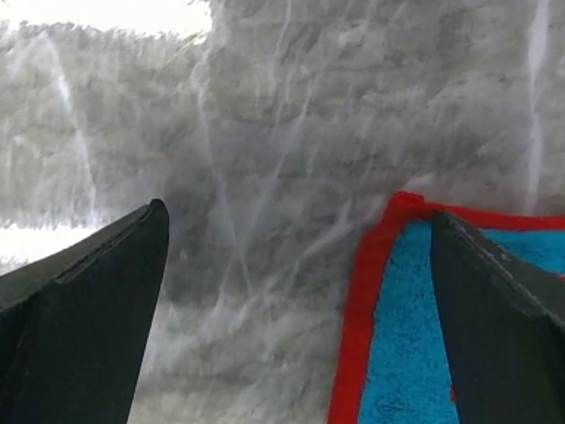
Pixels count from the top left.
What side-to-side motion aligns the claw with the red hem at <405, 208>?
Right by 0.030 m.
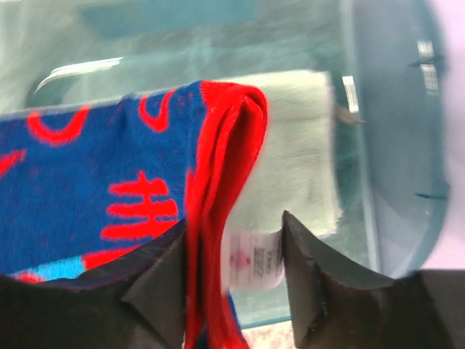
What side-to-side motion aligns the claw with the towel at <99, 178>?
Left by 0.097 m.
